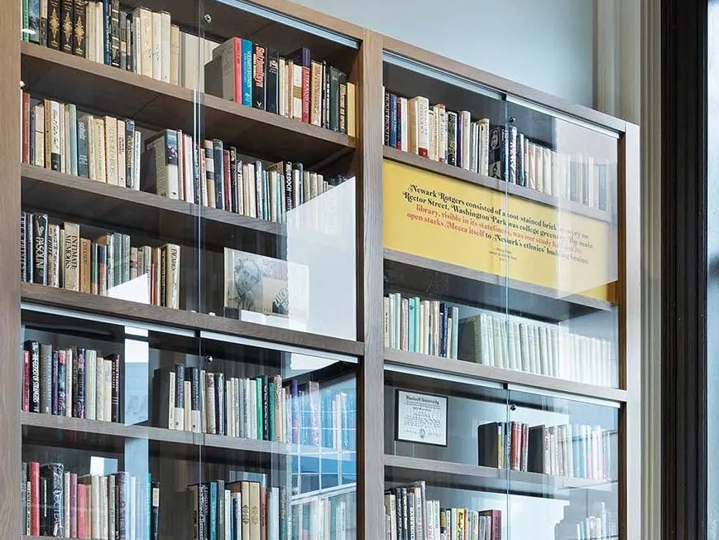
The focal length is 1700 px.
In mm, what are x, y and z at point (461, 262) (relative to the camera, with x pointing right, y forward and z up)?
(334, 5567, 23)

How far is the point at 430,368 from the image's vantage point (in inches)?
213

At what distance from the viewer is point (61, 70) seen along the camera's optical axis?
4.73m

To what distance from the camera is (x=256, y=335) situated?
5.00 metres

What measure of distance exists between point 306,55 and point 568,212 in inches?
46.9

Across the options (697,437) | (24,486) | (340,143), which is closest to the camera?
(24,486)

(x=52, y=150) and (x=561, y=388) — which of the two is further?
(x=561, y=388)

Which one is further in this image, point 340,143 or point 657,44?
point 657,44

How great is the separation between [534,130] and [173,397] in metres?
1.76

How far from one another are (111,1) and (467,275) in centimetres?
149

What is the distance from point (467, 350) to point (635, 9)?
1.96m

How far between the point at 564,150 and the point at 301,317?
1.36m

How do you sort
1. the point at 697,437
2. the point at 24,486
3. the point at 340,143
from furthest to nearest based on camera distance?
the point at 697,437, the point at 340,143, the point at 24,486

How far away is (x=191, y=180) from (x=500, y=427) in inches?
54.2

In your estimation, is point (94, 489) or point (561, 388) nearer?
point (94, 489)

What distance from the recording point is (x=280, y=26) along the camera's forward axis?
523 centimetres

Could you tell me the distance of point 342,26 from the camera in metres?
5.32

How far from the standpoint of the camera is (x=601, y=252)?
19.7ft

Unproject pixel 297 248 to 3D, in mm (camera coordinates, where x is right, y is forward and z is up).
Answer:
(-182, 5125, 64)

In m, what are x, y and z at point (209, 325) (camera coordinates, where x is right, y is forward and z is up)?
(-0.42, 4.90, -0.15)

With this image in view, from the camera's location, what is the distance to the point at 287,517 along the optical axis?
4.99 metres

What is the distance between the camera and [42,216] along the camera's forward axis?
4624 millimetres

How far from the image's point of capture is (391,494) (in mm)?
5293
